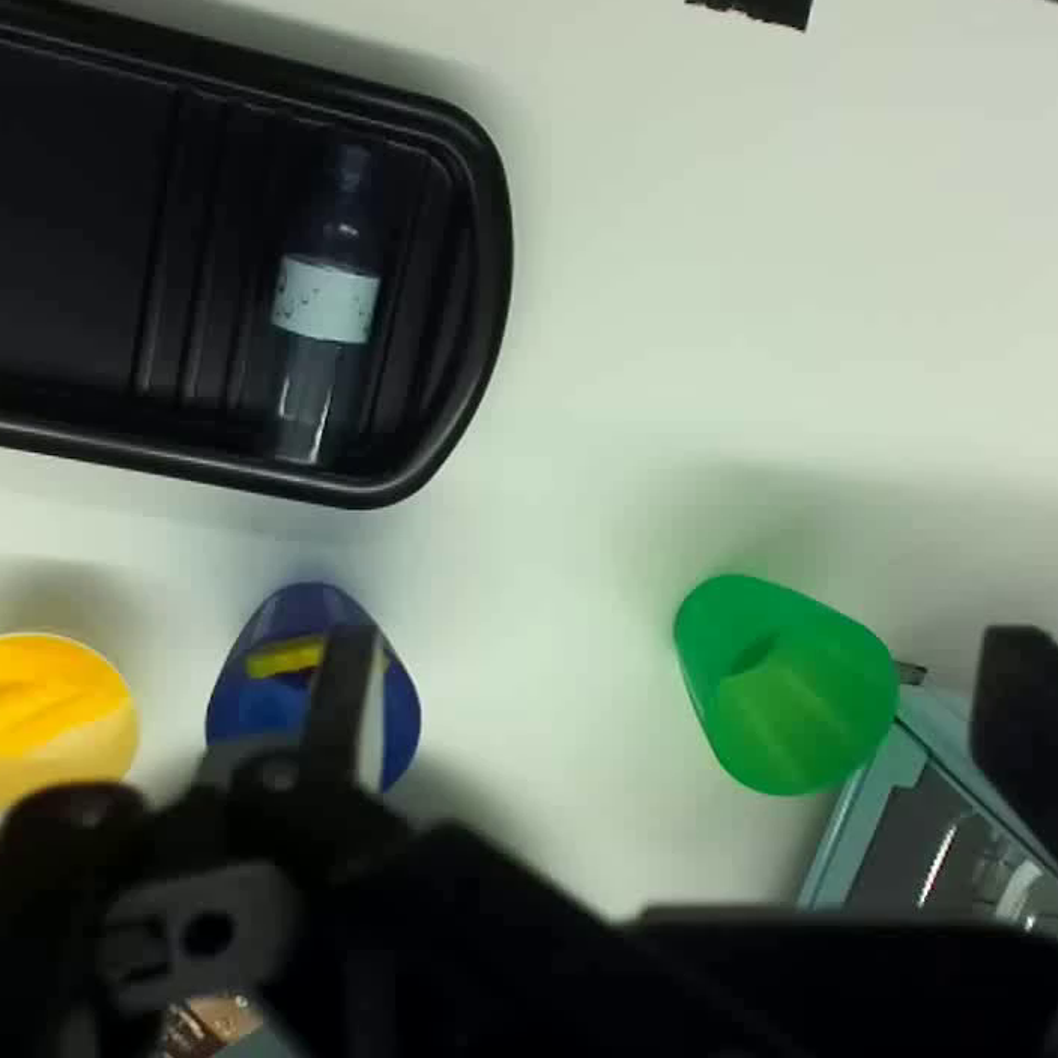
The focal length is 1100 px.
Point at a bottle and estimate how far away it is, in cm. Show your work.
Location: (331, 263)
Endpoints: (298, 462), (350, 145)
Size in the image = √((350 − 298)² + (462 − 145)²) = 321 px
True size ≈ 11.8 cm
Depth = focal length × true size / size in the image = 1100 × 11.8 / 321 = 40.4 cm
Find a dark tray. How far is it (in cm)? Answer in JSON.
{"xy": [38, 161], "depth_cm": 39.7}
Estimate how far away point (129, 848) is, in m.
0.104
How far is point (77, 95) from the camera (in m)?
0.390
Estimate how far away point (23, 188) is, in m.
0.400
